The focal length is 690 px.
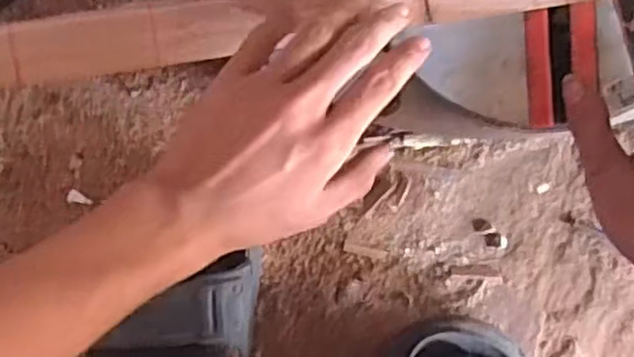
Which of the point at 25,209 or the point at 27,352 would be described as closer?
the point at 27,352

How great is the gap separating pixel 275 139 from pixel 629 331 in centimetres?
32.9

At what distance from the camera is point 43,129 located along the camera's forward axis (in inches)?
17.32

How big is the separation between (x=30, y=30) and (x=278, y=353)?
264mm

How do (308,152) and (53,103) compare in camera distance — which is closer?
(308,152)

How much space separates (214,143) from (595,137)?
0.698 feet

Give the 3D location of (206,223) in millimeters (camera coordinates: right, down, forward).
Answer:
(-52, 21, 322)

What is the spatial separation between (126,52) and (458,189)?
23.7 centimetres

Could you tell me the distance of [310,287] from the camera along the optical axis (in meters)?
0.473

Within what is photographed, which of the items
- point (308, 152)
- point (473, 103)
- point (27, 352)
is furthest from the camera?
point (473, 103)

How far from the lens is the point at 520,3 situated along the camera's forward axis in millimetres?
399

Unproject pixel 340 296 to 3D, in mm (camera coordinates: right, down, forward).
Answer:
(15, 79, 475)

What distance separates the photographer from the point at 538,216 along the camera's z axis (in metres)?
0.485

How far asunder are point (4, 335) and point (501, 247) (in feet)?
1.085

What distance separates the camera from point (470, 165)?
0.475 meters

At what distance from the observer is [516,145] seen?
1.556 feet

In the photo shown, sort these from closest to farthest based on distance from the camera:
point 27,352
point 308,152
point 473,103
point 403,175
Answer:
1. point 27,352
2. point 308,152
3. point 473,103
4. point 403,175

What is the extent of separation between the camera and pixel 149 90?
0.442 m

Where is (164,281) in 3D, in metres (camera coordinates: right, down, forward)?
(-0.070, 0.047, 0.315)

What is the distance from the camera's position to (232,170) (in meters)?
0.320

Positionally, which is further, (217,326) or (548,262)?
(548,262)

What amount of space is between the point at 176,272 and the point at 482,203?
24.3 cm

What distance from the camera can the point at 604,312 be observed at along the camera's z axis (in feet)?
1.654
